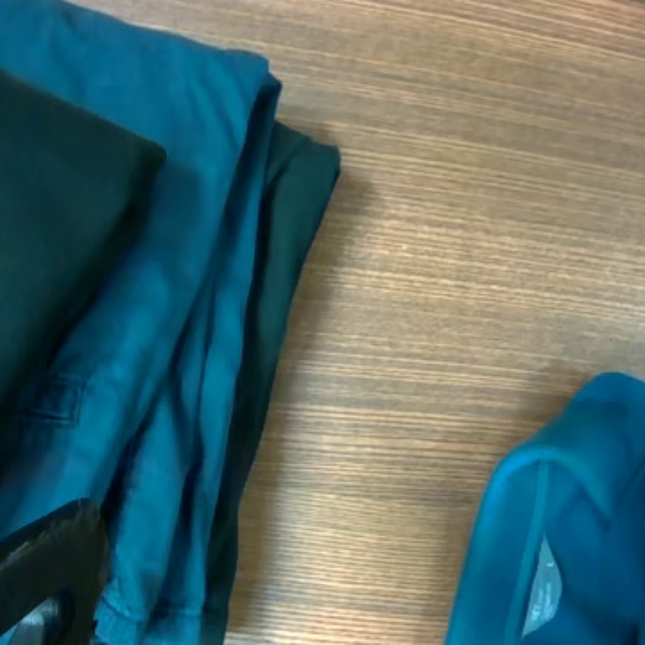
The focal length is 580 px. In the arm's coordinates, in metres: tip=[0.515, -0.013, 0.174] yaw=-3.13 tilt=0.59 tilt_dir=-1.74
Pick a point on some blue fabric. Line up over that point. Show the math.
Blue fabric: pixel (624, 475)
Where the gripper would land: (341, 441)
Gap right in the image ≈ 0.127 m
Gap up in the image ≈ -0.014 m
Image right, in the arm's axes = (cos(yaw), sin(yaw)) = (cos(-3.13), sin(-3.13)) = (-1.000, -0.012)
Image up, in the arm's axes = (-sin(yaw), cos(yaw)) = (0.012, -1.000)
Move = gap right × image right + gap up × image up = 0.127 × (-1.000, -0.012) + (-0.014) × (0.012, -1.000) = (-0.127, 0.012) m
Target = tip + move = (0.515, -0.013) + (-0.127, 0.012) = (0.388, -0.001) m
Length of the move = √((-0.127)² + 0.012²) = 0.128 m
Lined up before moving (within 0.02 m)? 0.128 ≥ 0.02, so no
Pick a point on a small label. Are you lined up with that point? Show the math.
Small label: pixel (547, 576)
Where the gripper would land: (341, 441)
Gap right in the image ≈ 0.096 m
Gap up in the image ≈ -0.062 m
Image right, in the arm's axes = (cos(yaw), sin(yaw)) = (cos(-3.13), sin(-3.13)) = (-1.000, -0.012)
Image up, in the arm's axes = (-sin(yaw), cos(yaw)) = (0.012, -1.000)
Move = gap right × image right + gap up × image up = 0.096 × (-1.000, -0.012) + (-0.062) × (0.012, -1.000) = (-0.097, 0.061) m
Target = tip + move = (0.515, -0.013) + (-0.097, 0.061) = (0.418, 0.048) m
Length of the move = √((-0.097)² + 0.061²) = 0.115 m
Lined up (within 0.02 m)? 0.115 ≥ 0.02, so no
